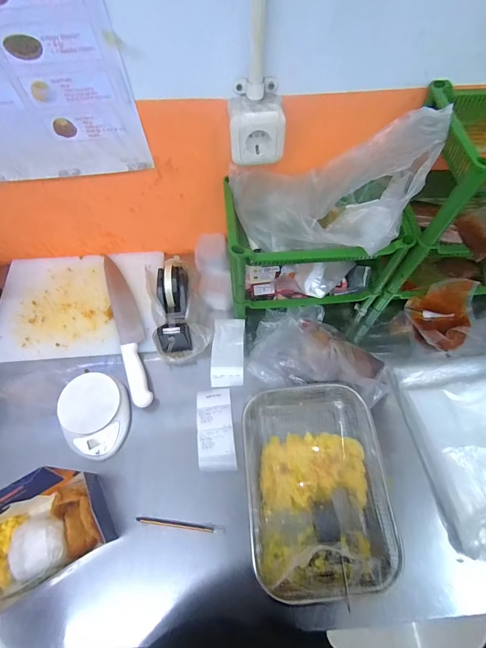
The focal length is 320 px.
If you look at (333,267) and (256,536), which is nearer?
(256,536)

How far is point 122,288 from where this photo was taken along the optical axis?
763 millimetres

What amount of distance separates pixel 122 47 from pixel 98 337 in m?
0.479

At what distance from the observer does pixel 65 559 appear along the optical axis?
47.8cm

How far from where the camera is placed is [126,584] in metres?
0.514

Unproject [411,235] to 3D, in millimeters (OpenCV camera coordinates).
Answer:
(271, -143, 520)

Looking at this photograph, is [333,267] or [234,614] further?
[333,267]

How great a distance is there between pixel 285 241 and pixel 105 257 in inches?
17.05

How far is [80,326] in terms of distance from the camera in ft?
2.217

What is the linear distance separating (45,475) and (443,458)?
2.003 ft

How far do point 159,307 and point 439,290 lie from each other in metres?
0.548

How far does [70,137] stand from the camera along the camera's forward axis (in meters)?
0.503

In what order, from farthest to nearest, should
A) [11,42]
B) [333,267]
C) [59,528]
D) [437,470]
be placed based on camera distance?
[333,267] → [437,470] → [59,528] → [11,42]

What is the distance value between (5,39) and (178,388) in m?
0.551

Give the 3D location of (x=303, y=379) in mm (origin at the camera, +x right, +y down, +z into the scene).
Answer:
(111, 102, 589)

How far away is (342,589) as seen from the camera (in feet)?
1.428

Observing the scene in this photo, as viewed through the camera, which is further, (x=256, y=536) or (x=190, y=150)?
(x=190, y=150)

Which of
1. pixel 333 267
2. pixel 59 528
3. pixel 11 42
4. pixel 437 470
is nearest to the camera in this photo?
pixel 11 42

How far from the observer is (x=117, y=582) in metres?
0.515

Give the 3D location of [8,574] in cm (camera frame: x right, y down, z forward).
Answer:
(-34.1, 36.5, 47.1)

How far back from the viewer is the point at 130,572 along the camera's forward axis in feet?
1.690

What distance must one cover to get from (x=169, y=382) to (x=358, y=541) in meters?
0.415

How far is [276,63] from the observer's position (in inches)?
18.48
